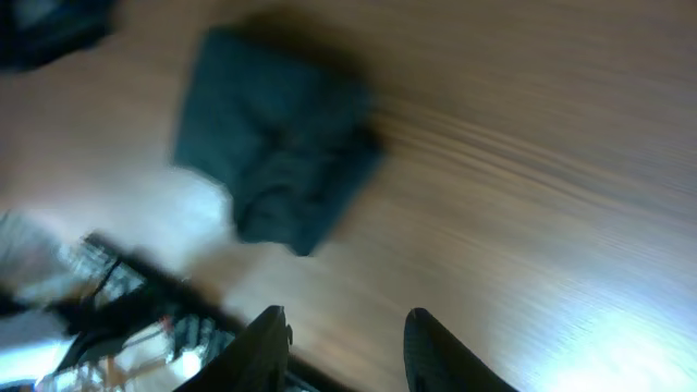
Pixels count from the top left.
Q: Depth to pixel (501, 118), please.
A: Approx. 29.6 cm.
Q: Depth to pixel (633, 293), please.
A: Approx. 28.0 cm.
Q: Depth to pixel (314, 124), please.
A: Approx. 31.5 cm.
